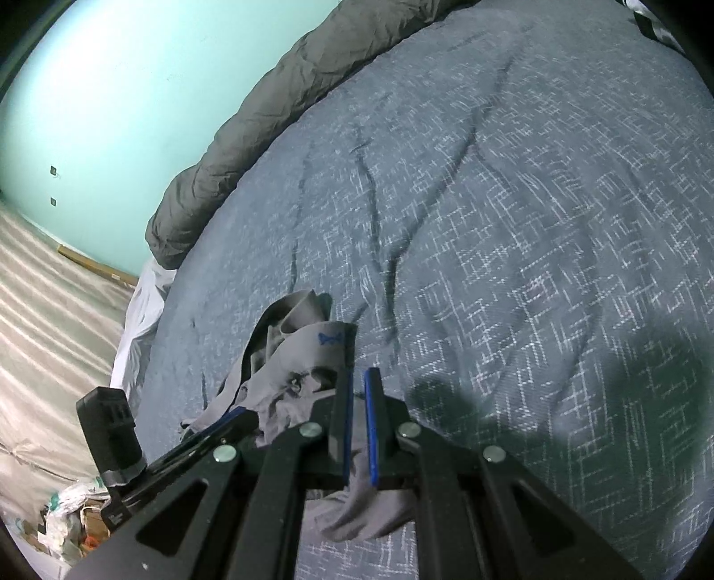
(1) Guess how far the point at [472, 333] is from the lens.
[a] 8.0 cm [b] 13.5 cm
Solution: b
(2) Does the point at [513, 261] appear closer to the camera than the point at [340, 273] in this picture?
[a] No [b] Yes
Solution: b
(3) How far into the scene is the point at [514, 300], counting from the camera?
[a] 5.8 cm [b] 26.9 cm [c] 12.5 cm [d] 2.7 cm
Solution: c
